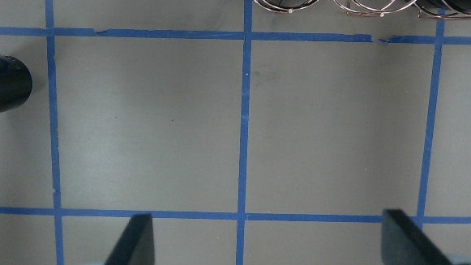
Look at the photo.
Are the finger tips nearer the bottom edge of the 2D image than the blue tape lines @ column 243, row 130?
Yes
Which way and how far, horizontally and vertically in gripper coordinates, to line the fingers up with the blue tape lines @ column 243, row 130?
Left 0.5 centimetres / down 3.4 centimetres
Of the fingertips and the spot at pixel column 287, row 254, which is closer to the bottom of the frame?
The spot at pixel column 287, row 254
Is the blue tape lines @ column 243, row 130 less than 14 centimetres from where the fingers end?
No
